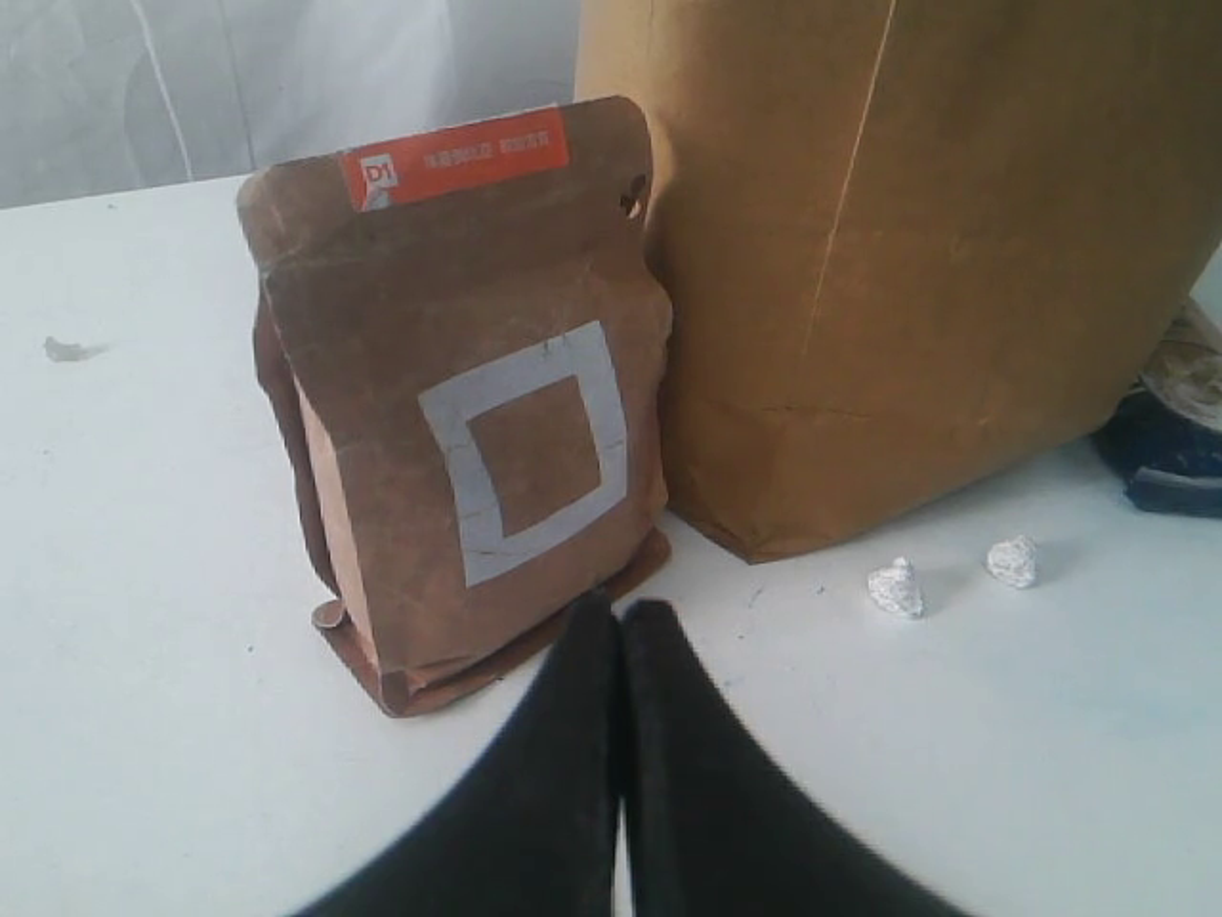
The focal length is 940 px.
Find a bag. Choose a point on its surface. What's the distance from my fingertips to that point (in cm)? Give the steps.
Where the fingertips would meet: pixel (621, 666), depth ≈ 12.0 cm
Bag: pixel (464, 319), depth ≈ 24.8 cm
Ahead = object depth − fingertip depth = 24.8 − 12.0 = 12.8 cm
Right of the fingertips ≈ -3.9 cm
Down from the fingertips ≈ -5.7 cm
Total distance = √(ahead² + right² + down²) = √(12.8² + (-3.9)² + (-5.7)²) = 14.5 cm
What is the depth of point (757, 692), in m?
0.299
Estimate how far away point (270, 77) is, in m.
0.681
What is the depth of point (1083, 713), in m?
0.297
